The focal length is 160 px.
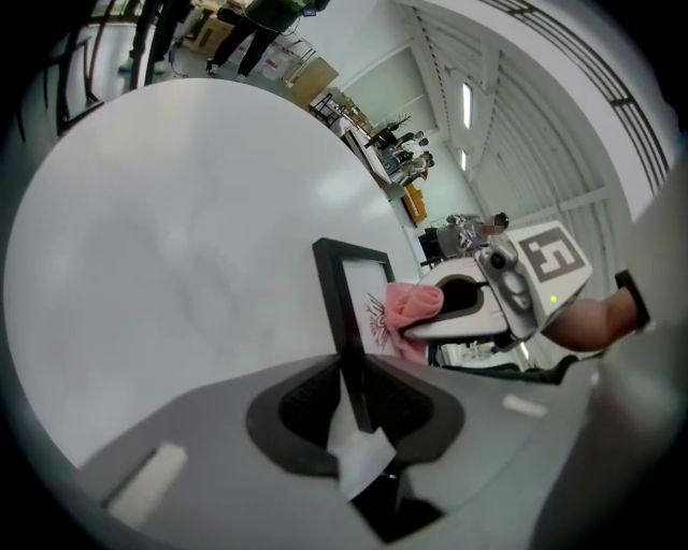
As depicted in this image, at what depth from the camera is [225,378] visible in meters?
0.073

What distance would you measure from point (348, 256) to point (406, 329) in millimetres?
90

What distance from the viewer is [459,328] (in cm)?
12.6

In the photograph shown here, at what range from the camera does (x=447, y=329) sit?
0.130 meters

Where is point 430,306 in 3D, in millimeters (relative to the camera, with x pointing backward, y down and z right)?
(-129, 28, 70)

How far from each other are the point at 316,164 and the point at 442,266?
0.194 m

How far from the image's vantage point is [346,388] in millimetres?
120

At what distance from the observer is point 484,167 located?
3067mm

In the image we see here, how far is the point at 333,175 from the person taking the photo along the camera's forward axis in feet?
0.654

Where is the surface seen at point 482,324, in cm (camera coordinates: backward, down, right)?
(-12.1, 4.8, 12.3)

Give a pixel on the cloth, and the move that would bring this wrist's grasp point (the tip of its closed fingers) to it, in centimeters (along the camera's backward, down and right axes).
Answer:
(411, 305), offset (-2.3, -2.6, 4.6)

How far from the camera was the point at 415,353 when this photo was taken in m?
0.150

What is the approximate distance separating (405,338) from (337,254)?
10.7cm

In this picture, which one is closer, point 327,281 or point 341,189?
point 327,281

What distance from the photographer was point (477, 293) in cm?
13.8

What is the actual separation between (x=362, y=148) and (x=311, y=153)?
150.6cm
